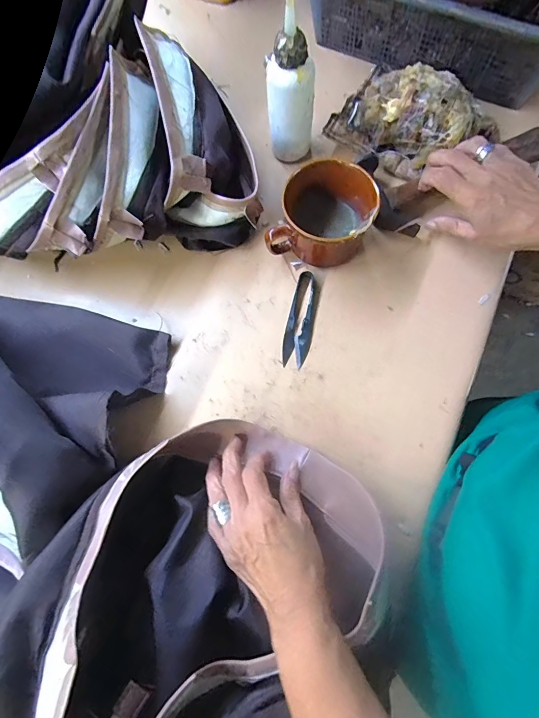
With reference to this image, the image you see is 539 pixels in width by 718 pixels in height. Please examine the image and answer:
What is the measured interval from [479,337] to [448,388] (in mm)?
64

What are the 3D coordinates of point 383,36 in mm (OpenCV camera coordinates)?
(131, -370, 420)

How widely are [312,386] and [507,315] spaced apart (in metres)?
1.10

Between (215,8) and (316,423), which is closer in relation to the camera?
(316,423)

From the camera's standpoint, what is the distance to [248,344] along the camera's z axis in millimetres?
370

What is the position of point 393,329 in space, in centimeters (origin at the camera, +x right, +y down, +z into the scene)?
(12.5, -3.0, 37.0)

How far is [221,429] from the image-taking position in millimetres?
339

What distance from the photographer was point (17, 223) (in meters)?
0.33

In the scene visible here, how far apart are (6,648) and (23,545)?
6.1 centimetres

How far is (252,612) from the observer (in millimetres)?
288

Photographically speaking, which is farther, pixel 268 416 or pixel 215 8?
pixel 215 8

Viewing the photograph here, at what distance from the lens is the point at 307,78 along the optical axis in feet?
1.10

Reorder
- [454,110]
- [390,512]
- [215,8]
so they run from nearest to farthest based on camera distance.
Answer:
[390,512], [454,110], [215,8]

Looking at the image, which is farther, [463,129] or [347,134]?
[347,134]

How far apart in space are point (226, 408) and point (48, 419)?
153 millimetres

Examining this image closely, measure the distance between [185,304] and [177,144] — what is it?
147mm

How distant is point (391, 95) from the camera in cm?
37.2

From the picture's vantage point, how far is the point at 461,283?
1.230 ft

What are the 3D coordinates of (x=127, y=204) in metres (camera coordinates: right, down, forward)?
(-0.125, -0.135, 0.320)

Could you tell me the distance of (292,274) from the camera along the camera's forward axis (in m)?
0.39

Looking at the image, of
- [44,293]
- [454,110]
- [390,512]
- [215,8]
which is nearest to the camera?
[390,512]

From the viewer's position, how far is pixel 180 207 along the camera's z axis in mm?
374

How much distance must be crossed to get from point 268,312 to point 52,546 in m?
0.27
